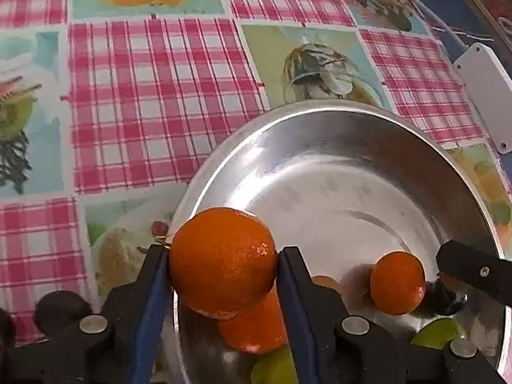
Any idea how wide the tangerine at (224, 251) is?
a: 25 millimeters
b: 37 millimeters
b: 37 millimeters
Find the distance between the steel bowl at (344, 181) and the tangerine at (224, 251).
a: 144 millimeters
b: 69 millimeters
a: 144 millimeters
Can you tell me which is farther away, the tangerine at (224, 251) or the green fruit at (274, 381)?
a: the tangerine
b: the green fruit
b: the green fruit
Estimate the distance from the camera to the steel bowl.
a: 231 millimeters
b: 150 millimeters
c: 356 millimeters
a: 231 millimeters
